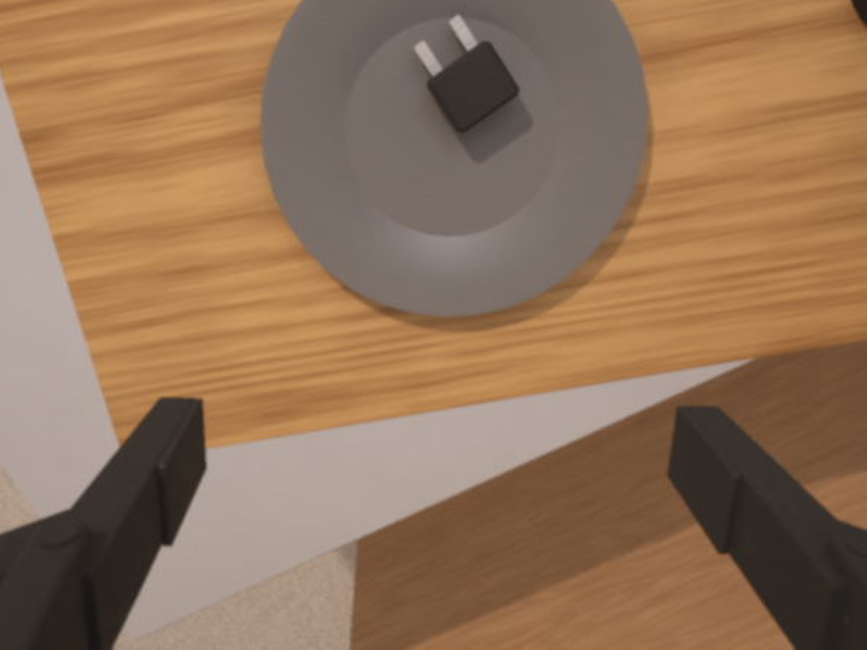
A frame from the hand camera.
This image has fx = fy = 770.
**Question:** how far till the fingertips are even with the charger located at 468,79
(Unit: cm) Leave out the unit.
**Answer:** 28.7

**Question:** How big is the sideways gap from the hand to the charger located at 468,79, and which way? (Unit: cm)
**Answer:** right: 3.1

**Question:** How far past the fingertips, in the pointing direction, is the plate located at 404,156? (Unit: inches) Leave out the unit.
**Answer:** 12.2

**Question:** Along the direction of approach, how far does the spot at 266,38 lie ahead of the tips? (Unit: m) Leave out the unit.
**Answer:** 0.315

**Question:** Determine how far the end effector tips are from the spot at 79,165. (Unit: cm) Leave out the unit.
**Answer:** 36.5

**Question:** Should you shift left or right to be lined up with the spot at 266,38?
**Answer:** left

